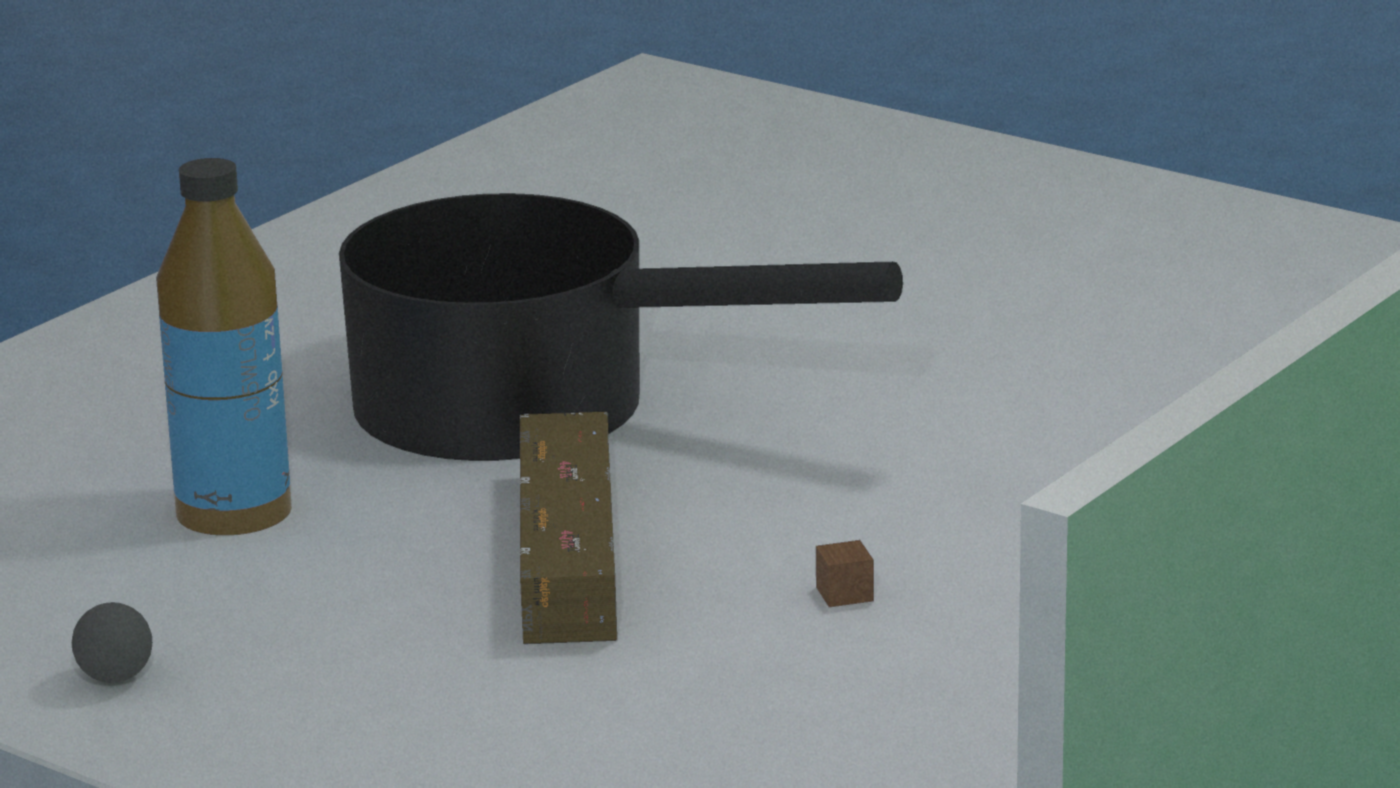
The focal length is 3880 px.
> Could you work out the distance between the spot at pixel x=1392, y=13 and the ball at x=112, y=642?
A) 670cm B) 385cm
B) 385cm
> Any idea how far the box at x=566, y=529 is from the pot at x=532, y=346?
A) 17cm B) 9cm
A) 17cm
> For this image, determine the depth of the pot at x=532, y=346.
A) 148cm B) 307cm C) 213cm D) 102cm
C) 213cm
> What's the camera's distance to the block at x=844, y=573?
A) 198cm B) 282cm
A) 198cm
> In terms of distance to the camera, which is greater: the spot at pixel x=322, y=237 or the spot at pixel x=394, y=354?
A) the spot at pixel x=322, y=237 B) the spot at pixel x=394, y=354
A) the spot at pixel x=322, y=237
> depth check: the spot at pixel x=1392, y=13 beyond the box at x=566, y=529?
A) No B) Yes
B) Yes
